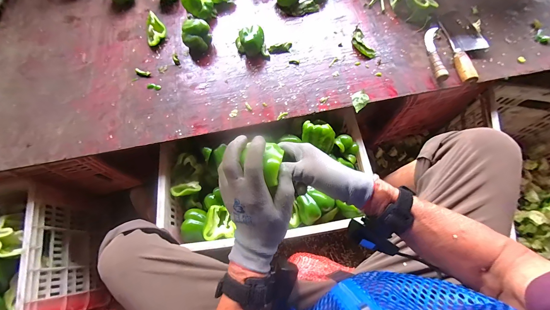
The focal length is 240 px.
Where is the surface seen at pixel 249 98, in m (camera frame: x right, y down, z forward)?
(-0.063, -0.138, 0.588)

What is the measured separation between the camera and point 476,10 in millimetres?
662

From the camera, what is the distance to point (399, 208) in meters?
0.309

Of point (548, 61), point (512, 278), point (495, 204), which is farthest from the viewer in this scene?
point (548, 61)

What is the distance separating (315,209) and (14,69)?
0.874 metres

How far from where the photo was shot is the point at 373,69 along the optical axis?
606 mm

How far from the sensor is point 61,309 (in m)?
0.596

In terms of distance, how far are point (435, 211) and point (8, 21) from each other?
3.999 ft

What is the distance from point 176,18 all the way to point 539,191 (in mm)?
1201

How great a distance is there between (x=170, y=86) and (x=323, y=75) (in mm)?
393

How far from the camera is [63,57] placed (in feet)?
2.179

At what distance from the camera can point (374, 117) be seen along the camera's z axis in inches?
35.05

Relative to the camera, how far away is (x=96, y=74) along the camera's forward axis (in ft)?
2.093

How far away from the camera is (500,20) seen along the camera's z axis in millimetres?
647

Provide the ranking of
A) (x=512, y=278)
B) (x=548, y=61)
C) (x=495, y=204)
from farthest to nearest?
(x=548, y=61) > (x=495, y=204) > (x=512, y=278)

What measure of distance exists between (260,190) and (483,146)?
40.6 centimetres

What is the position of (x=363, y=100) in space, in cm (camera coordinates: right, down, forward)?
(21.1, -12.9, 57.0)

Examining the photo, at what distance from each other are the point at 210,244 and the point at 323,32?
61.8cm

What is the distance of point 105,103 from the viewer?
1.972ft

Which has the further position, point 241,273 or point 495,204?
point 495,204

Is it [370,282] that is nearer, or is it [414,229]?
[370,282]

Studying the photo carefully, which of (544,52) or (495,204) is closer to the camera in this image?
(495,204)

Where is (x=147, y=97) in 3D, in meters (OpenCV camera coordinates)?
(-0.322, -0.144, 0.605)
